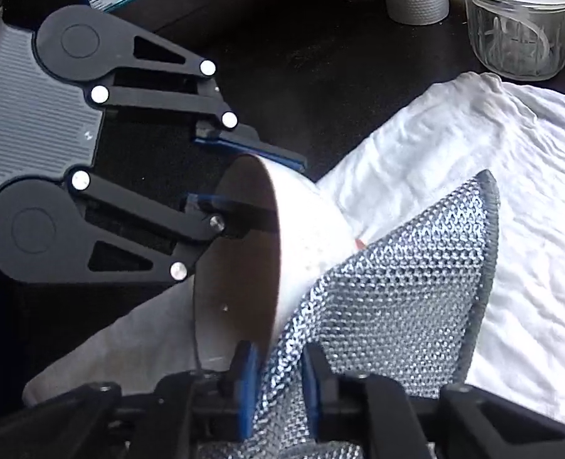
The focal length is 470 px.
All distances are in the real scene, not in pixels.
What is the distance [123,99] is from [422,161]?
19.2cm

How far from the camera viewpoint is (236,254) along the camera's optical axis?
0.664 feet

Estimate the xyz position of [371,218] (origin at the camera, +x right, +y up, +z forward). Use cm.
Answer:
(5.3, 0.7, 27.6)

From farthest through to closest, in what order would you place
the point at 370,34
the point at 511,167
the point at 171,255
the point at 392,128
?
the point at 370,34, the point at 392,128, the point at 511,167, the point at 171,255

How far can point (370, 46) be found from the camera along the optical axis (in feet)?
1.358

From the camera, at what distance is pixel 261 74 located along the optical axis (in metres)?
0.423

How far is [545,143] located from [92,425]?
309 mm

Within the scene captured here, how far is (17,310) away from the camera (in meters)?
0.304

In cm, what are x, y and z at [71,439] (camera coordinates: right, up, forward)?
(-3.3, -3.3, 6.3)

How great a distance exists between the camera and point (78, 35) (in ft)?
0.561

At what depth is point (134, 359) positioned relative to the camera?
24.8 cm

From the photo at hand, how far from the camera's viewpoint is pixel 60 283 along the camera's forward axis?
0.157 meters

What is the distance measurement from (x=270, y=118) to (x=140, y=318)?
19.5 centimetres

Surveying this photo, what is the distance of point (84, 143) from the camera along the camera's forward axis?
0.168m

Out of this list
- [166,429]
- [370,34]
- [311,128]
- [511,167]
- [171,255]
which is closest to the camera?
[166,429]

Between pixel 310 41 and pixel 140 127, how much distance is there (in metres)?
0.190

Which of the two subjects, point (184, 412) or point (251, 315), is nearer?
point (184, 412)

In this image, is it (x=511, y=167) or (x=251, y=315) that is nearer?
(x=251, y=315)

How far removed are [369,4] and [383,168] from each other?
0.912ft

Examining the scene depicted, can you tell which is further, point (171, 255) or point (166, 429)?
point (171, 255)

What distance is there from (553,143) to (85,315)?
0.333m

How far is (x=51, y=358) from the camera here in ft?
0.876

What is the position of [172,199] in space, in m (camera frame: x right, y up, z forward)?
(-0.081, 0.022, 0.338)
